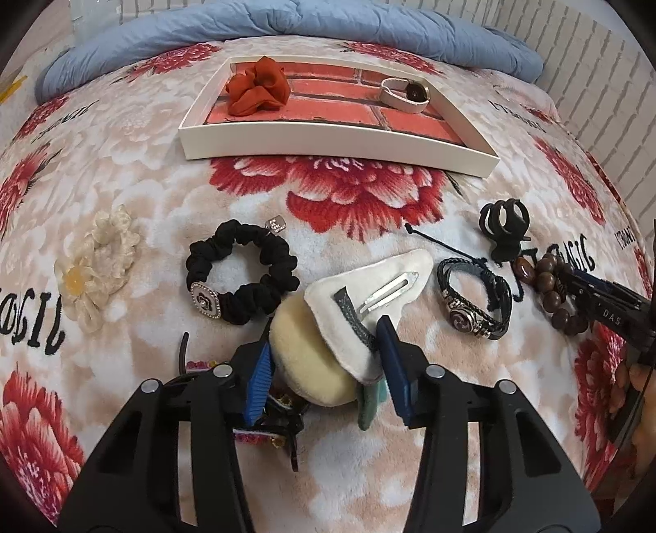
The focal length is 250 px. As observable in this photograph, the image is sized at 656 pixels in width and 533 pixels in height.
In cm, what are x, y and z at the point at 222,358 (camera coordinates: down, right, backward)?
(5.3, -5.7, -12.1)

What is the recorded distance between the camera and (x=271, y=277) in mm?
130

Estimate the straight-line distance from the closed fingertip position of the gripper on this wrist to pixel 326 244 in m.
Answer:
0.058

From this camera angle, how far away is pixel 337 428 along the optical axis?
0.109 meters

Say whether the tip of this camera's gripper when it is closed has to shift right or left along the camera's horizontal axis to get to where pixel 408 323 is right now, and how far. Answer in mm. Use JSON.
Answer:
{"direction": "right", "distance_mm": 50}

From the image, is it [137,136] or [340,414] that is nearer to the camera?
[340,414]

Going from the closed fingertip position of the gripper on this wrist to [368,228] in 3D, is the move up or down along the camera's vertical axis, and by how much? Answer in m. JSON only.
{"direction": "up", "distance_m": 0.058}

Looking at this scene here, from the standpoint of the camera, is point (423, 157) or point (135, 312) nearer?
point (135, 312)

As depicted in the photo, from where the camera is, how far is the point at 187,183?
17.9cm

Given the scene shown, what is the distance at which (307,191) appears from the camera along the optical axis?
0.624ft

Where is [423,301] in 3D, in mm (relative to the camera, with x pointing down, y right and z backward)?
(26, 62, -155)

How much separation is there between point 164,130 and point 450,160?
0.314 m

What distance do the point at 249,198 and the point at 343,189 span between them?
0.074 m

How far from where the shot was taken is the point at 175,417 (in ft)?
0.198

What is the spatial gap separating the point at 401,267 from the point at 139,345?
165 millimetres

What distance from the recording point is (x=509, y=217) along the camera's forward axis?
6.55 inches

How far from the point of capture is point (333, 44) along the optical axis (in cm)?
48.4

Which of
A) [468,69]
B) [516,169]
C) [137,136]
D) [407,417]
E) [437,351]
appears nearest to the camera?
[407,417]

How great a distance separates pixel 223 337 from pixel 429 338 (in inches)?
4.78

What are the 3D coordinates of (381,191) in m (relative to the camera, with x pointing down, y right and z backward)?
(-0.058, 0.045, -0.205)

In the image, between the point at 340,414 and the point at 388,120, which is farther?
the point at 388,120

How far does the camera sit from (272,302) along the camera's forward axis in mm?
129

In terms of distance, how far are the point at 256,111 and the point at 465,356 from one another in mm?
300

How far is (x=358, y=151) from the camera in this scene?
211 millimetres

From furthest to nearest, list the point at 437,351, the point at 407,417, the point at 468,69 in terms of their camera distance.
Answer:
the point at 468,69, the point at 437,351, the point at 407,417

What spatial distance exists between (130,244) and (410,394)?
0.573ft

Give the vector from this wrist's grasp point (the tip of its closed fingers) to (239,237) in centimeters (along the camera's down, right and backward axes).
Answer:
(-4.9, -5.3, -1.5)
